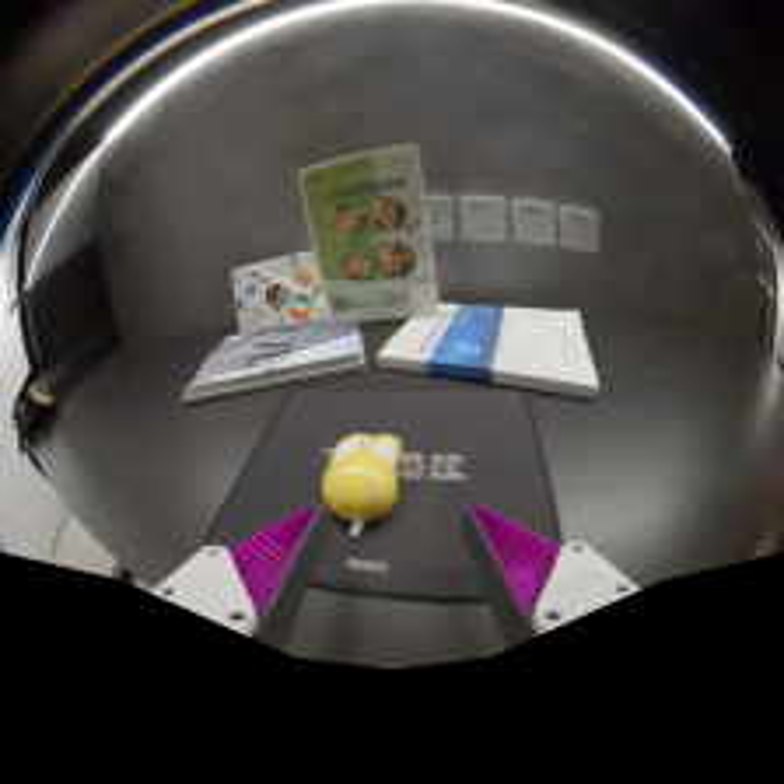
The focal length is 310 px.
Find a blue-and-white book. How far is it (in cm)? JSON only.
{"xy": [484, 344], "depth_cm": 41.4}
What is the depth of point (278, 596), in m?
0.077
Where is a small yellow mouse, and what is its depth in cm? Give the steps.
Position in the image: (362, 484)
Opposite edges: (323, 484), (397, 484)
Size in the image = 397 − 323 = 74 px
Real size ≈ 5.5 cm
Distance = focal length × real size ÷ size in the image = 310 × 5.5 ÷ 74 = 23.0 cm
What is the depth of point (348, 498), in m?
0.214
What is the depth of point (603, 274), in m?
0.495
